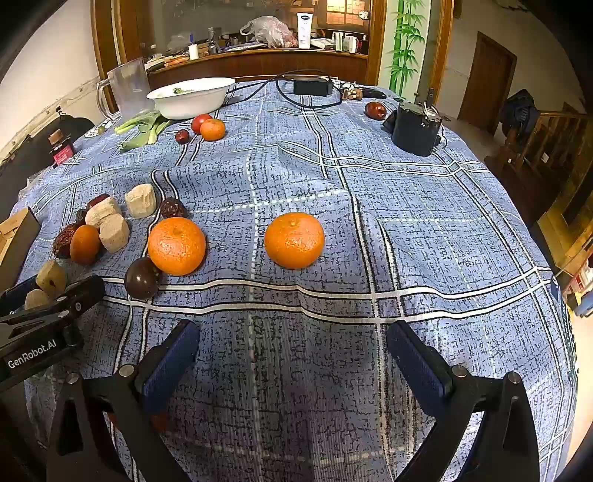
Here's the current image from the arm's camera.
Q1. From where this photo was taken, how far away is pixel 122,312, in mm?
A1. 111

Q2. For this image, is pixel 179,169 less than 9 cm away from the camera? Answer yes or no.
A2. no

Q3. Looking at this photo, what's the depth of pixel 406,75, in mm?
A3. 646

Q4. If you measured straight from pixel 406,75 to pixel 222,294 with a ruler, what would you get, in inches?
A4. 42.3

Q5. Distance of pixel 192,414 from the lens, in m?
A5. 0.082

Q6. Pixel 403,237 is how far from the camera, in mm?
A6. 149

